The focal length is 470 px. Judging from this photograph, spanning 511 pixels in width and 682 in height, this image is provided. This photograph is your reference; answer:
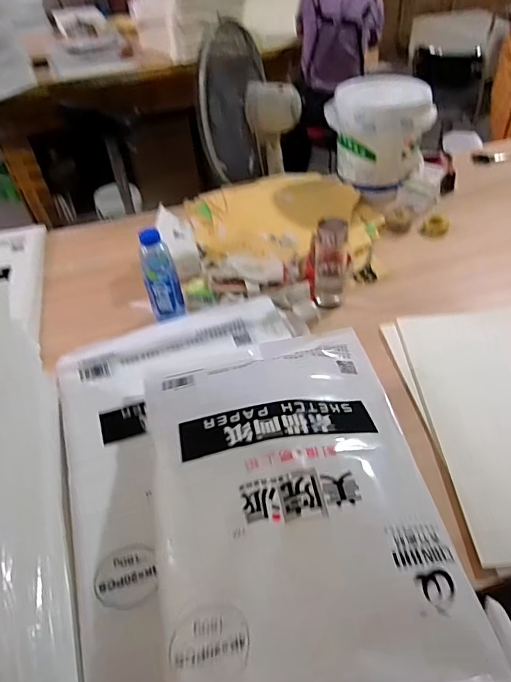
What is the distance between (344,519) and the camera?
53.9 centimetres

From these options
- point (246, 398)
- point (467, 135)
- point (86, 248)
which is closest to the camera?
point (246, 398)

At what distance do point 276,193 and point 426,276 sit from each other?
1.714 feet

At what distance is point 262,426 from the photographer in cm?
63.7

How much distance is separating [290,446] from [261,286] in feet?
1.60

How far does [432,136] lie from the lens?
7.233ft

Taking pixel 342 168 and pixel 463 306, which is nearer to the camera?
pixel 463 306

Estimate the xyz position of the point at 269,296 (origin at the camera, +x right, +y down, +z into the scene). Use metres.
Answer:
(0.033, -0.089, 1.012)

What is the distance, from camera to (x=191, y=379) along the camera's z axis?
749mm

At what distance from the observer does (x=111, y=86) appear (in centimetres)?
225.2

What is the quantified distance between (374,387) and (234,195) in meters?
0.82

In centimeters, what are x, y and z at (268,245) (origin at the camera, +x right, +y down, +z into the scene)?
(3.3, -22.4, 114.8)

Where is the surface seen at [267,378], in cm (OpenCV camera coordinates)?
(2.0, 6.2, 72.8)

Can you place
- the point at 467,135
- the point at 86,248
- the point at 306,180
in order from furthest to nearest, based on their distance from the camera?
the point at 467,135, the point at 306,180, the point at 86,248

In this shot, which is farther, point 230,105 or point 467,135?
point 467,135

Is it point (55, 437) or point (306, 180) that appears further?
point (306, 180)

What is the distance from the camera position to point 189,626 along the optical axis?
0.47 m

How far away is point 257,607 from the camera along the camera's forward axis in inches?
19.89

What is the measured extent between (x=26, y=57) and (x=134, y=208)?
0.75 meters

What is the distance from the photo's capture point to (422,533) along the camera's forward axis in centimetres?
53.6

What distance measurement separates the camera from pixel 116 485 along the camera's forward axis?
2.249 ft

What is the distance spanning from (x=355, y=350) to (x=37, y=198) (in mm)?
2228

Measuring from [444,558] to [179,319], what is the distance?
2.121 feet
